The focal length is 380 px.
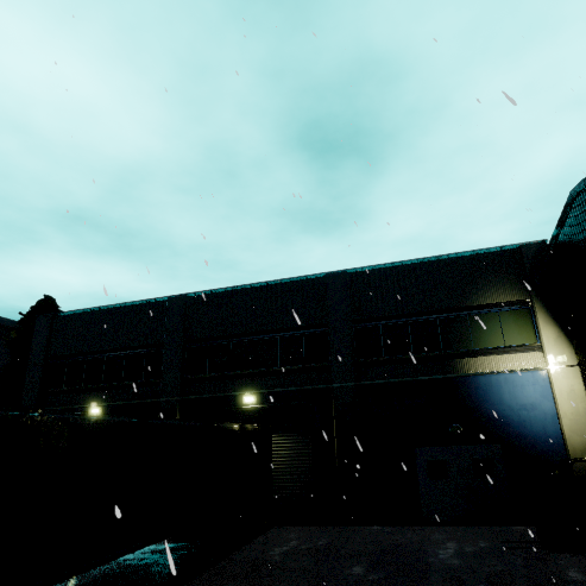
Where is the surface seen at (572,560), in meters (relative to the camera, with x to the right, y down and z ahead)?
(6.66, 6.40, 8.19)

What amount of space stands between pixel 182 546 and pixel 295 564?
14.8ft

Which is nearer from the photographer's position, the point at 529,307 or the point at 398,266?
the point at 529,307

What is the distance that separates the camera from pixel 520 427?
42.0ft

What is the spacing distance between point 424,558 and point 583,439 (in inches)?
286

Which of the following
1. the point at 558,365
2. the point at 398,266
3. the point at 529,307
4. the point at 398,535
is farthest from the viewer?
the point at 398,266

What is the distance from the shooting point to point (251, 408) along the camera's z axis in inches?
648

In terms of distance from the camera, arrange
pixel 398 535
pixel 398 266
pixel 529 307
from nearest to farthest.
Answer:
pixel 398 535, pixel 529 307, pixel 398 266

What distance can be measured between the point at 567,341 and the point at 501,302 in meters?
2.64

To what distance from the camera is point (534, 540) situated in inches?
392

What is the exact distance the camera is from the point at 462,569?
318 inches

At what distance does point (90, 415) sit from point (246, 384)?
389 inches

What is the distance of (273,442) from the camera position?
612 inches

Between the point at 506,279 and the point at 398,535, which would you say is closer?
the point at 398,535

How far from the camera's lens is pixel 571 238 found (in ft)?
43.0

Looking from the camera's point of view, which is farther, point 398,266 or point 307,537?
point 398,266

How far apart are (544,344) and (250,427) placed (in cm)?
1114

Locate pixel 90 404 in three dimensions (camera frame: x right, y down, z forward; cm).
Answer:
(-954, 542, 1829)

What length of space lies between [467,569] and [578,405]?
764 centimetres

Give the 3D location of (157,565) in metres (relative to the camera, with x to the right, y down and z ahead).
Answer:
(-3.66, 7.43, 9.97)

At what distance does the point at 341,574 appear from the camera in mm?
8315

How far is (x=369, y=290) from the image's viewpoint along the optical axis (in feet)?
53.7

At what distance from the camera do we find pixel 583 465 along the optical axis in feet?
38.3
